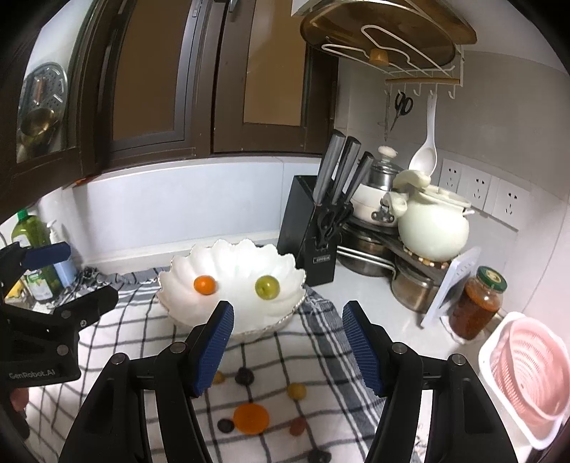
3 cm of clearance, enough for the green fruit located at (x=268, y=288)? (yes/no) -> No
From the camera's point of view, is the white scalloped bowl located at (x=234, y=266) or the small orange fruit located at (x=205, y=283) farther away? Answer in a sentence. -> Measured from the camera, the farther of the small orange fruit located at (x=205, y=283) and the white scalloped bowl located at (x=234, y=266) is the white scalloped bowl.
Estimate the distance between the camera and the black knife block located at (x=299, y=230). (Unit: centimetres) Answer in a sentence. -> Measured from the camera, the black knife block located at (x=299, y=230) is 44.6 cm away.
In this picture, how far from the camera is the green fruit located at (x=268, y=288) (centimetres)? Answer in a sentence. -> Seen from the camera, the green fruit located at (x=268, y=288) lies at a depth of 41.4 cm.
